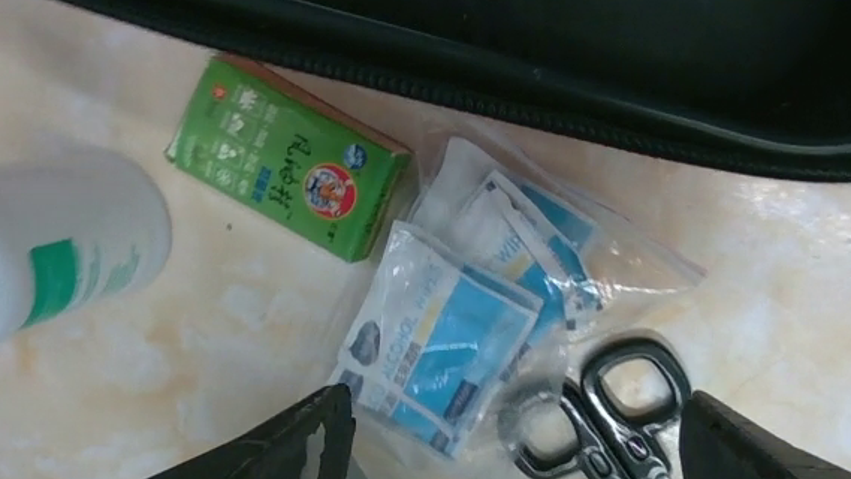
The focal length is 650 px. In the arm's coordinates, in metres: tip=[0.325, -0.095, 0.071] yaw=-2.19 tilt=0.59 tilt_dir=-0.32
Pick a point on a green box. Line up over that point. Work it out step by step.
Green box: at (268, 144)
Spot straight below the gripper: (536, 350)
Gap right in the image ≈ -0.074 m
Gap up in the image ≈ 0.057 m
Image right, in the arm's axes = (cos(yaw), sin(yaw)) = (cos(-2.19), sin(-2.19)) = (-0.580, -0.814)
Image up, in the arm's axes = (-sin(yaw), cos(yaw)) = (0.814, -0.580)
Move = gap right * image right + gap up * image up = -0.074 * (-0.580, -0.814) + 0.057 * (0.814, -0.580) = (0.089, 0.027) m
Goal = tip + move = (0.325, -0.095) + (0.089, 0.027) = (0.414, -0.068) m
Distance to move = sqrt(0.089^2 + 0.027^2) = 0.093 m
Lined up to begin with (within 0.02 m)? 0.093 >= 0.02, so no
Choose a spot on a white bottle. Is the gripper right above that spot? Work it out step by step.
White bottle: at (3, 243)
Spot straight below the gripper: (536, 350)
Gap right in the image ≈ -0.120 m
Gap up in the image ≈ 0.036 m
Image right, in the arm's axes = (cos(yaw), sin(yaw)) = (cos(-2.19), sin(-2.19)) = (-0.580, -0.814)
Image up, in the arm's axes = (-sin(yaw), cos(yaw)) = (0.814, -0.580)
Move = gap right * image right + gap up * image up = -0.120 * (-0.580, -0.814) + 0.036 * (0.814, -0.580) = (0.099, 0.077) m
Goal = tip + move = (0.325, -0.095) + (0.099, 0.077) = (0.424, -0.018) m
Distance to move = sqrt(0.099^2 + 0.077^2) = 0.125 m
Lined up (within 0.02 m)? 0.125 >= 0.02, so no
